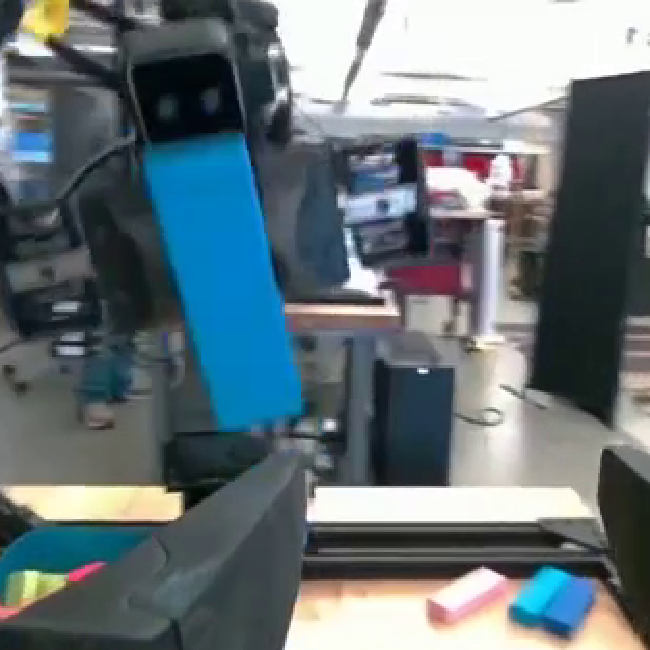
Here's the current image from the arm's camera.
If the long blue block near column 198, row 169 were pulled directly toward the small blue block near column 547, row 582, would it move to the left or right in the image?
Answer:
right
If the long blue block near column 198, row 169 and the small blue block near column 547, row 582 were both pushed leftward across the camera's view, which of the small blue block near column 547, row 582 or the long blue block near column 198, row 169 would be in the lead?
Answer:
the long blue block
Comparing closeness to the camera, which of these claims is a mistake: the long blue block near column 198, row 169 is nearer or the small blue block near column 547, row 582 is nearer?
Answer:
the small blue block is nearer
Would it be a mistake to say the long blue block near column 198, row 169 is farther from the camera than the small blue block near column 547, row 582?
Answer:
yes
